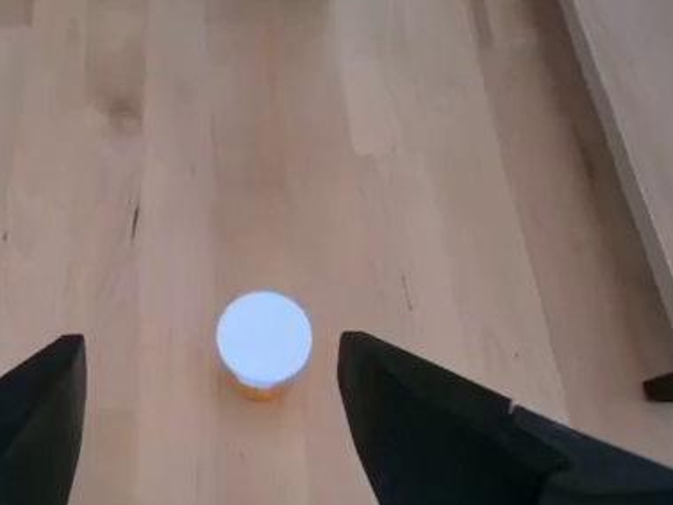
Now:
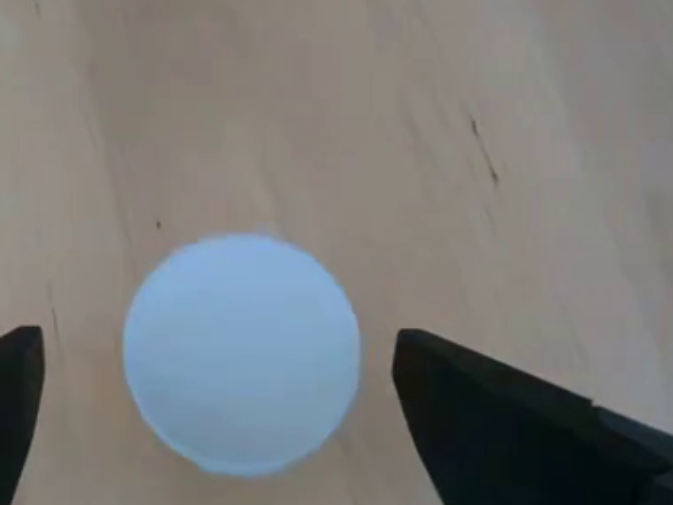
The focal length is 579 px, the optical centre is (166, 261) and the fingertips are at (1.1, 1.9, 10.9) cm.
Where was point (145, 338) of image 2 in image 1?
[225, 342]
